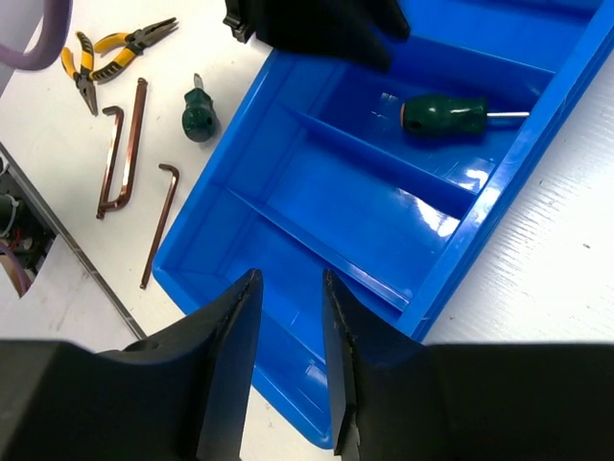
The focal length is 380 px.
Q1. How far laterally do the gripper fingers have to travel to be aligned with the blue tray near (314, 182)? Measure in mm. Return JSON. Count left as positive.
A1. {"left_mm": -11}

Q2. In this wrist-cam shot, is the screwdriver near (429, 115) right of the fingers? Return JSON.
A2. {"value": true}

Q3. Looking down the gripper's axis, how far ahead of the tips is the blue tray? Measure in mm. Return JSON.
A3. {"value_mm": 172}

